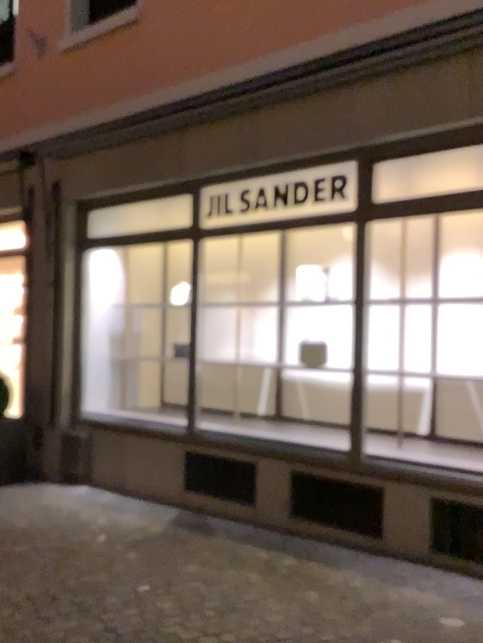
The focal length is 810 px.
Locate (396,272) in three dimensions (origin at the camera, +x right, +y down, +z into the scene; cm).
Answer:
(95, -30, 496)

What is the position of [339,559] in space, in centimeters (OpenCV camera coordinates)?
(55, 134, 452)

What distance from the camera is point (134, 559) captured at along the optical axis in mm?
4523

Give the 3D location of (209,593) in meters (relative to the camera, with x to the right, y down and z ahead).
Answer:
(-0.16, 1.34, 3.96)

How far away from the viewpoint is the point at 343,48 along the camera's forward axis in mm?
4786

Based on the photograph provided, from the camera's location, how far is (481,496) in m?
4.34

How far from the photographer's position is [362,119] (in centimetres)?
482

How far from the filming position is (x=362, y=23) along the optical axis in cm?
479

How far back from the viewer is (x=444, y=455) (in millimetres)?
4902

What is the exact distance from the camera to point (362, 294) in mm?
4977

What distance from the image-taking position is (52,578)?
4.21 m

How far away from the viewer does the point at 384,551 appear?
4.67 metres
